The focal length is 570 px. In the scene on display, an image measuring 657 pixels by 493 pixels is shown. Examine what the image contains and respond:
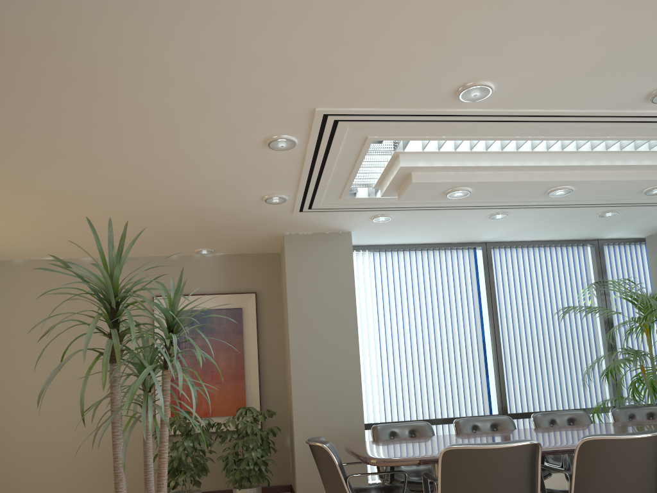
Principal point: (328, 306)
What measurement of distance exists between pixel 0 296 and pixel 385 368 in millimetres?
4838

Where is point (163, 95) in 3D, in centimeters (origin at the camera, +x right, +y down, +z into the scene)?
(-99, -127, 339)

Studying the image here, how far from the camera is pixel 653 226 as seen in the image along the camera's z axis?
728cm

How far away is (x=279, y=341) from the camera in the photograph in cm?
728

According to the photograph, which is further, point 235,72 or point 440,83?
point 440,83

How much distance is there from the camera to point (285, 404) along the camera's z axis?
7.17 metres

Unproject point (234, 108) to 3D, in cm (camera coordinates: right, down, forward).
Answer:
(-60, -126, 360)

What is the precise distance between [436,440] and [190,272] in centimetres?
398

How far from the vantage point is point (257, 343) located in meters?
7.19

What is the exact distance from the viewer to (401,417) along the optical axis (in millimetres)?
7169

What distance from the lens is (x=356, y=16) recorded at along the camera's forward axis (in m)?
2.78

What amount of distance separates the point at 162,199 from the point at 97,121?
153 cm

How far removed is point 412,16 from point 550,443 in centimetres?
300

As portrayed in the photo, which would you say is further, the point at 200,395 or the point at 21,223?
the point at 200,395

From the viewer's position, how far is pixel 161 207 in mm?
5382

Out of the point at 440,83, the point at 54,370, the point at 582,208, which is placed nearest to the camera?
the point at 54,370

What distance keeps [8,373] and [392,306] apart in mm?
4778

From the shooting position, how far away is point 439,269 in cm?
753

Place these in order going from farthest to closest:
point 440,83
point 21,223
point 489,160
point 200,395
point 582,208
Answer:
1. point 200,395
2. point 582,208
3. point 21,223
4. point 489,160
5. point 440,83

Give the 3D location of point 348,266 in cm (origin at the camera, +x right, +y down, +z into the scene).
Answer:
(23, -47, 658)

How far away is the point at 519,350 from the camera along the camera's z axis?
7504mm

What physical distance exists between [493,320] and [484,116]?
13.0 feet

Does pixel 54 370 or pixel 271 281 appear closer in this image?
pixel 54 370
